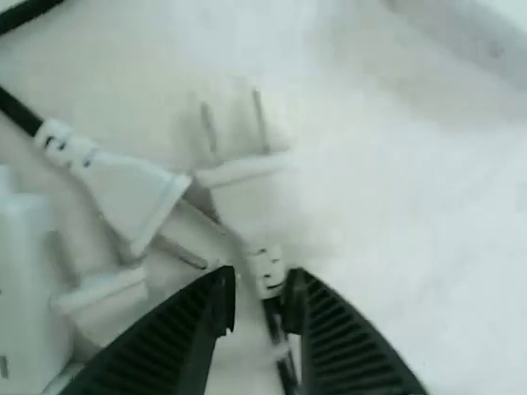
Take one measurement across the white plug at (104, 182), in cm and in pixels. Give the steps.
True size ≈ 3.8 cm
Edges: (35, 137), (163, 221)
Apparent size = √((163 − 35)² + (221 − 137)²) = 153 px
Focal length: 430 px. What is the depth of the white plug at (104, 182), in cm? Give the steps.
Distance = focal length × true size ÷ apparent size = 430 × 3.8 ÷ 153 = 10.7 cm
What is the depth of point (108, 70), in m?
0.107
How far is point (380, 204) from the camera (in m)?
0.115
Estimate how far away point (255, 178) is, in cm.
10.8
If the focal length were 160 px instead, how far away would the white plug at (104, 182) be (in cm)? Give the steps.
Distance = focal length × true size ÷ apparent size = 160 × 3.8 ÷ 153 = 4.0 cm
